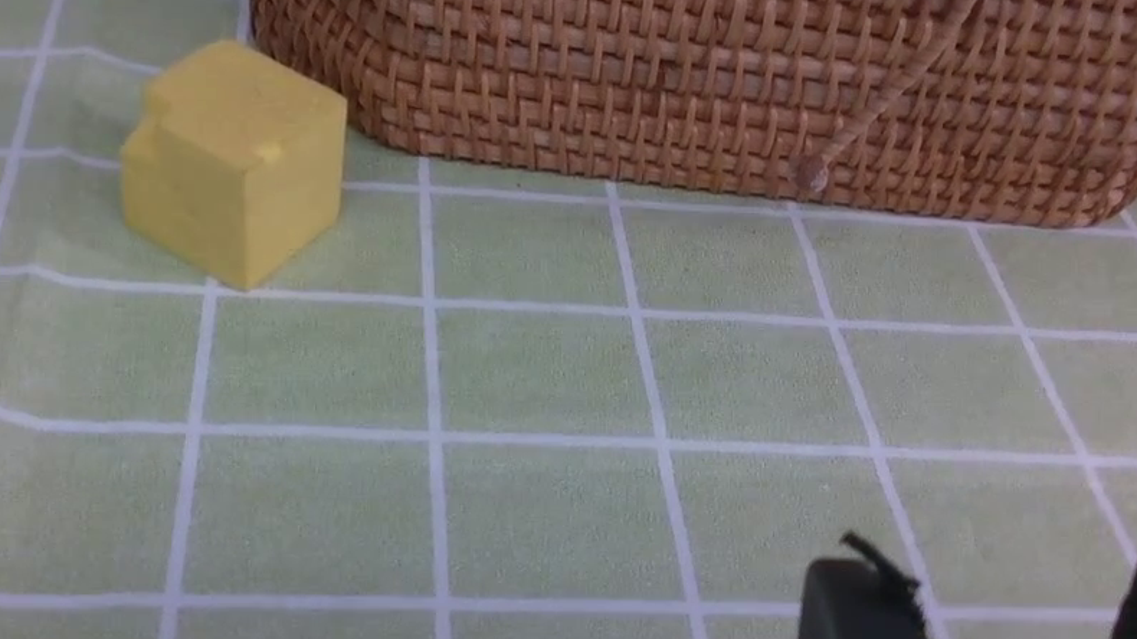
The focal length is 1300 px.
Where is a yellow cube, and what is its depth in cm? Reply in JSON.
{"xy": [235, 146], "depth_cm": 26.5}
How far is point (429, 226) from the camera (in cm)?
31.0
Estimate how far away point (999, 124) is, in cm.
31.9
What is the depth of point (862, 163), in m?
0.33
